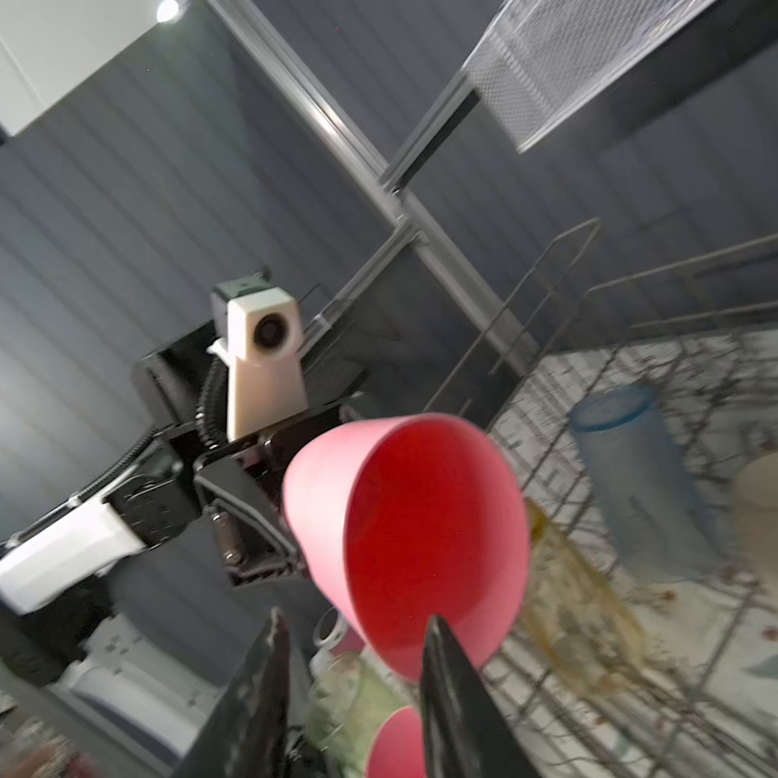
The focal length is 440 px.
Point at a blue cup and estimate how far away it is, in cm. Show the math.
Location: (635, 474)
Endpoints: (601, 512), (685, 467)
Span in the image = √((685 − 601)² + (512 − 467)²) = 95 px
Physical span ≈ 7.4 cm
Depth = focal length × physical span / span in the image = 440 × 7.4 / 95 = 34.3 cm
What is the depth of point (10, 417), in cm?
72.4
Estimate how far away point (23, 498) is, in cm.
72.6
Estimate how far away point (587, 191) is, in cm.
62.1
